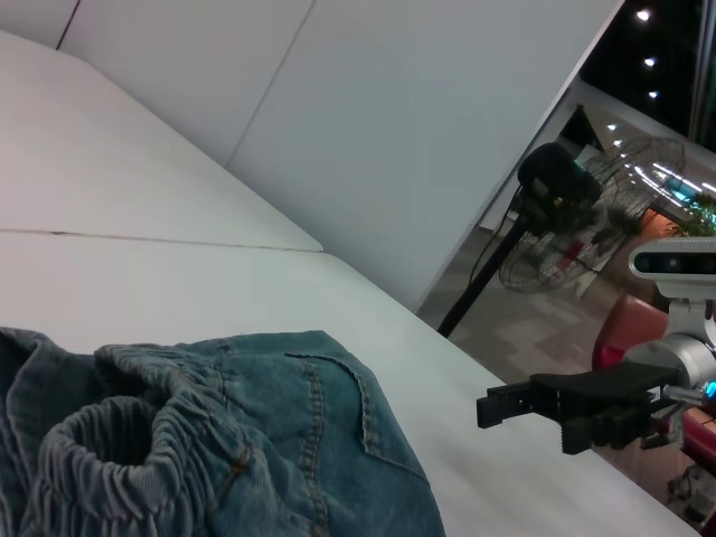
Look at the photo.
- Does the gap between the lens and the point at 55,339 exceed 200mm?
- Yes.
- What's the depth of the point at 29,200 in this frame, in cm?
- ~58.0cm.
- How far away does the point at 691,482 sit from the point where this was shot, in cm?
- ~222.8cm.
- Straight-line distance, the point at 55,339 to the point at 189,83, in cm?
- ~77.5cm.
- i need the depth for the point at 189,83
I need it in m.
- ~1.116m.
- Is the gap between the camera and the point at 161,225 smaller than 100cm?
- Yes.
